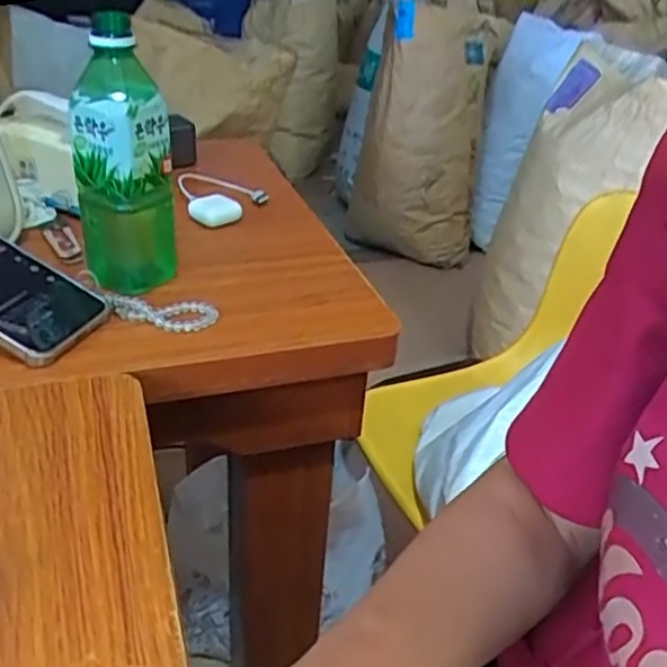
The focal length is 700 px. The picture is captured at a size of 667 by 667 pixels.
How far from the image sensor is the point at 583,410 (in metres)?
0.297

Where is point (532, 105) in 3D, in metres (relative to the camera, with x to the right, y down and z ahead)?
(0.511, -0.587, 1.783)

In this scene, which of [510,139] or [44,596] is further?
[510,139]

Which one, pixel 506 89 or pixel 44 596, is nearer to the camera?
pixel 44 596

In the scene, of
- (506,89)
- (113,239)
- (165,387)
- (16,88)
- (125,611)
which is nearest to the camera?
(125,611)

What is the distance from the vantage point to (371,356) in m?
0.528

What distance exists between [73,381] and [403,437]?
0.542 m

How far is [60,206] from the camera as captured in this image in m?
0.664

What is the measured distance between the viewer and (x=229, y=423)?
0.534 metres

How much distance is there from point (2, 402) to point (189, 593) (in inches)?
19.71

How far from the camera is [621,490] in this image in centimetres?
27.0

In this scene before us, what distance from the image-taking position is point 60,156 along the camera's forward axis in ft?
2.092

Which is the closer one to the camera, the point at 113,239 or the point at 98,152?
the point at 98,152

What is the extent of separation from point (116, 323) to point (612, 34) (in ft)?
6.781

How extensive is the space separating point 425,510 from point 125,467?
43.9 centimetres

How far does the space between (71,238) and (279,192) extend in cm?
21.8

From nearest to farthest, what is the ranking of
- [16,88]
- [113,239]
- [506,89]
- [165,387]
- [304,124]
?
[165,387], [113,239], [16,88], [506,89], [304,124]

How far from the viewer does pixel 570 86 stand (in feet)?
3.862

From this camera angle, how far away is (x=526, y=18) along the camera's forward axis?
177.4 centimetres

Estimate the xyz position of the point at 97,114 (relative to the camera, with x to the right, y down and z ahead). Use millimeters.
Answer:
(-162, -150, 473)

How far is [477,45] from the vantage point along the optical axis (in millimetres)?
1669

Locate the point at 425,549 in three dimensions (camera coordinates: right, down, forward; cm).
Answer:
(4.2, 9.8, 32.0)

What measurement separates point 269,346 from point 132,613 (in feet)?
0.730
